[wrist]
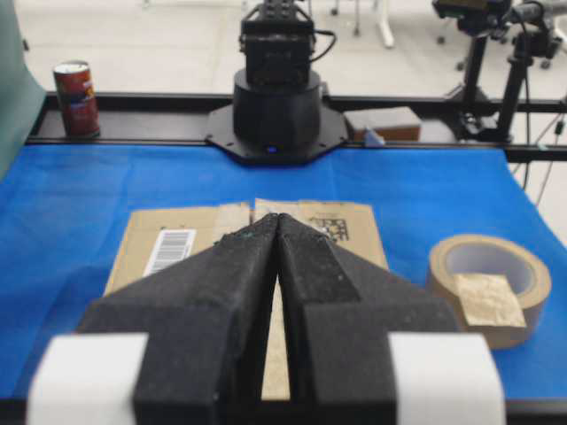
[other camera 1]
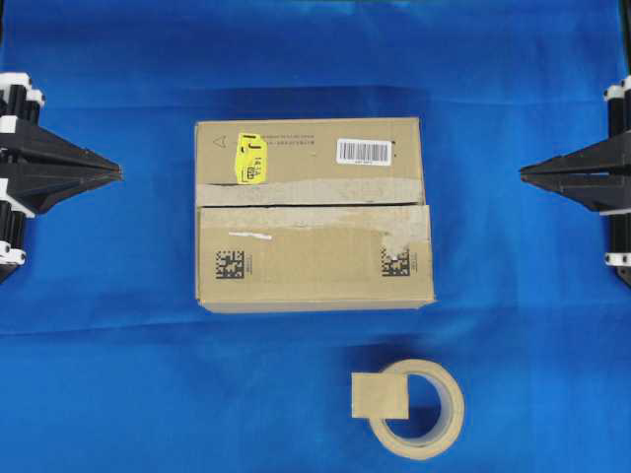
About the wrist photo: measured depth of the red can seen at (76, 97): 825 mm
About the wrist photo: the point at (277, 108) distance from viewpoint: 759 mm
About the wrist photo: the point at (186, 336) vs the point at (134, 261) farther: the point at (134, 261)
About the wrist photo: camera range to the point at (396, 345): 67 mm
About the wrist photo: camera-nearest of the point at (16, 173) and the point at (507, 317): the point at (507, 317)
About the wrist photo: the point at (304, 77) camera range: 769 mm
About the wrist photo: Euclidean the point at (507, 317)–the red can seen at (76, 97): 653 mm
